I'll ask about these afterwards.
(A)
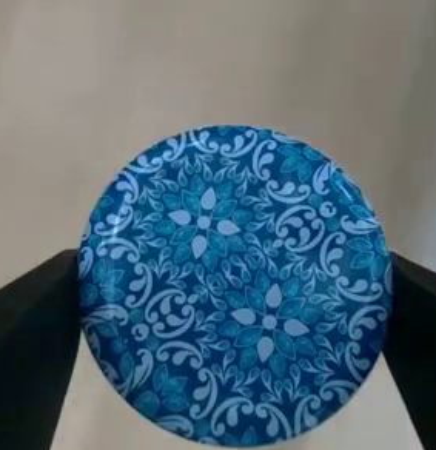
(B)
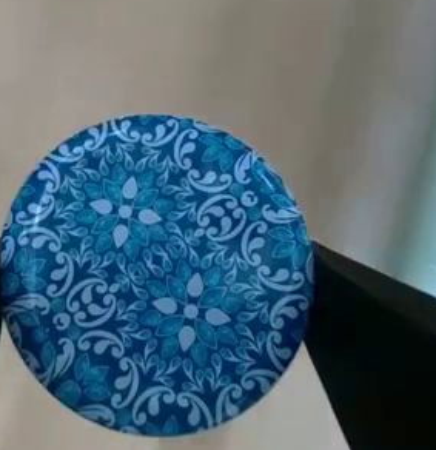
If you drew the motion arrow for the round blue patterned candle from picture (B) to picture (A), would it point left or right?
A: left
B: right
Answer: B
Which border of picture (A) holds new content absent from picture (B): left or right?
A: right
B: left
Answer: B
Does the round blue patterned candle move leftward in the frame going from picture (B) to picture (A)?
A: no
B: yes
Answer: A
